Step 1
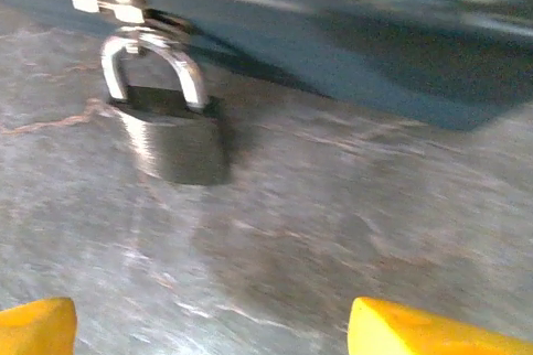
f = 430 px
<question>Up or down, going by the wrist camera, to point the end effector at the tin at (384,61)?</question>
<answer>up</answer>
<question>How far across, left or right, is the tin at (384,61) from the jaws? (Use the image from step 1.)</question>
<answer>right 1.1 inches</answer>
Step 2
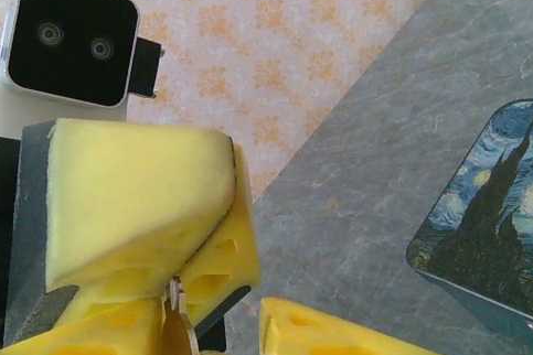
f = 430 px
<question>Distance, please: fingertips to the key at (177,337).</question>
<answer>0.4 inches</answer>
